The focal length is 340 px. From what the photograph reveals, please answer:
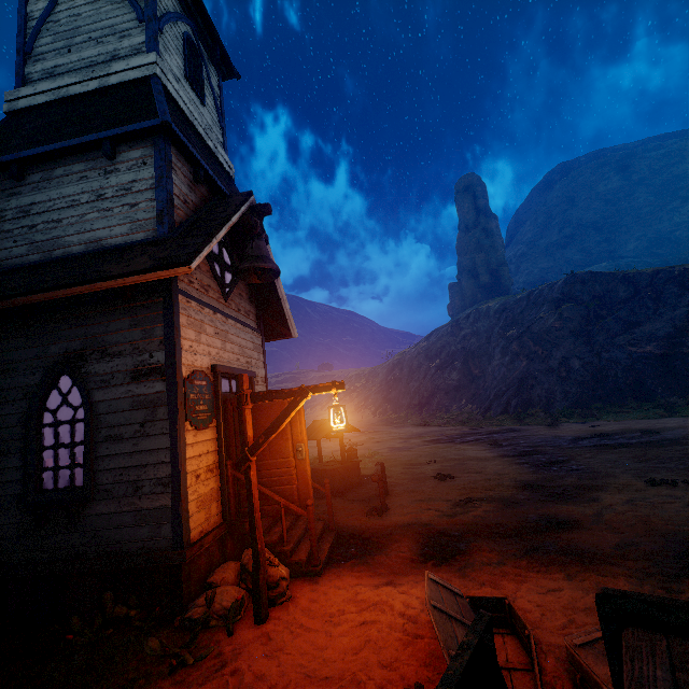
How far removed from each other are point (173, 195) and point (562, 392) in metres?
27.8

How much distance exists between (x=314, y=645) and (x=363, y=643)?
582 millimetres

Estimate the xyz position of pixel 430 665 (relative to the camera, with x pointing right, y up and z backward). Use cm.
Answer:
(88, -331, -355)

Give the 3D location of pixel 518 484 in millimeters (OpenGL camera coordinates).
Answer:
(4735, -3826, -9383)

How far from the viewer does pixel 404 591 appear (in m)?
4.96

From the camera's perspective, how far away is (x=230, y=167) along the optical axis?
32.8 ft

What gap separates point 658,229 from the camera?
71.4 m

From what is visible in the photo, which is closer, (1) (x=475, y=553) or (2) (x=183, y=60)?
(1) (x=475, y=553)

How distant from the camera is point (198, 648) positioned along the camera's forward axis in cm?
428

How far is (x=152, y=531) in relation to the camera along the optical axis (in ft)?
16.7

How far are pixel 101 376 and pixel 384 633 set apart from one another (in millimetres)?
5508

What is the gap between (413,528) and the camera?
7.30m

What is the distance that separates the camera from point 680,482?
25.8 feet

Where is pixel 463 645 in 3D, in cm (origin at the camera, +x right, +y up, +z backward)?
(56, -141, -162)

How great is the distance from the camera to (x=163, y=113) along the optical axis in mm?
6012

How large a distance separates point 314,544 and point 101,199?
7.14 meters

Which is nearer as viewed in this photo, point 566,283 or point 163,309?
point 163,309

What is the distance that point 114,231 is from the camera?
604cm

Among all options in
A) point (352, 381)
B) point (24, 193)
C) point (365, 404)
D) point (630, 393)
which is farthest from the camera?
point (352, 381)

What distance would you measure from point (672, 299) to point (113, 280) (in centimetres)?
3359

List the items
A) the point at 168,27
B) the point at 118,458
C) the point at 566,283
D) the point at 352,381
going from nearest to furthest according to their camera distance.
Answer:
1. the point at 118,458
2. the point at 168,27
3. the point at 566,283
4. the point at 352,381

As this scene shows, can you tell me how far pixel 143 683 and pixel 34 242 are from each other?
6.98 metres

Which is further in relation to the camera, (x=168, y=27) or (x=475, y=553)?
(x=168, y=27)
